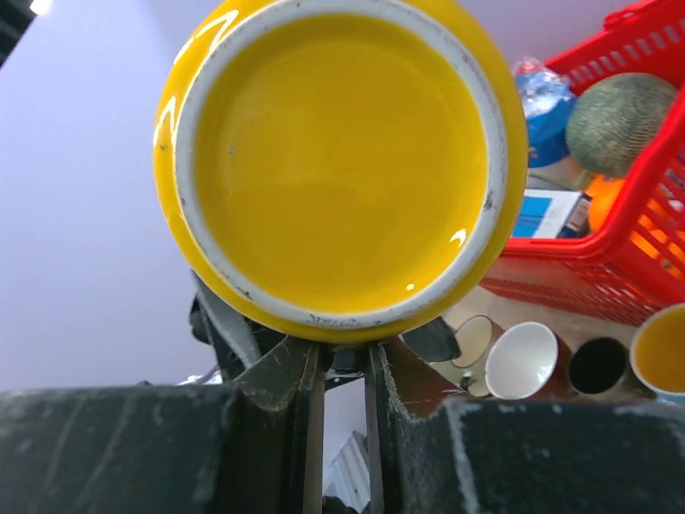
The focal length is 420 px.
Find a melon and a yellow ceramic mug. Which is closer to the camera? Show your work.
Melon: at (617, 117), depth ~ 46.1 cm
Yellow ceramic mug: at (340, 147), depth ~ 9.2 cm
Depths: 9.2 < 46.1
Closer: yellow ceramic mug
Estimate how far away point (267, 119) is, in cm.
9.1
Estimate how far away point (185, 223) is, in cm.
8.9
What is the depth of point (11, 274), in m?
0.724
